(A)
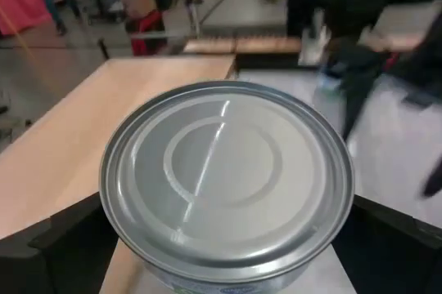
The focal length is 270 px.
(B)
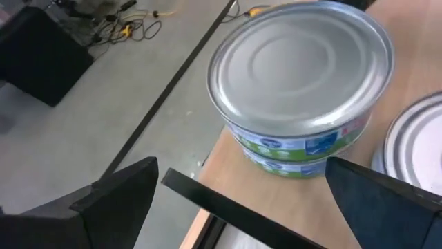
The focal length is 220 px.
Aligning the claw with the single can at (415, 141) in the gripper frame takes 3.3 in to the right and 0.5 in up.
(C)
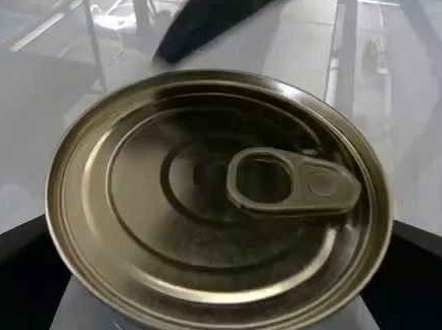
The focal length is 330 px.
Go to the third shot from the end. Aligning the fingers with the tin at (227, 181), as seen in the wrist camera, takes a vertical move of 0.6 in up.
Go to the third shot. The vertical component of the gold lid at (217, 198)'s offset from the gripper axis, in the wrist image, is 0.6 in up.
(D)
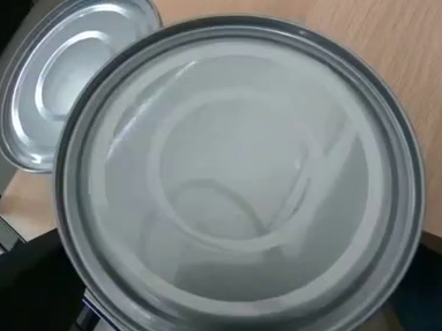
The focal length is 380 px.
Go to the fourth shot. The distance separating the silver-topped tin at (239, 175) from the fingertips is 1.2 in.
